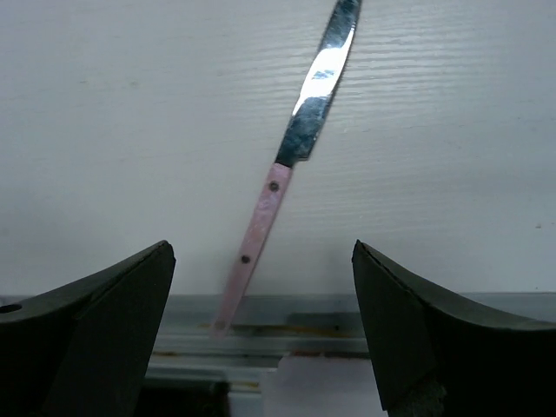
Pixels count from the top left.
The distance between the lens and the knife at 280,174 is 0.195 meters.
Measured from the camera, the point at 51,267 is 0.231 meters away.
The distance between the camera and the point at 519,293 comes out to 0.183 meters.
The Euclidean distance from the point at 37,213 to the point at 519,293 measures 0.300 meters.
Measured from the camera, the point at 167,377 is 0.229 meters away.
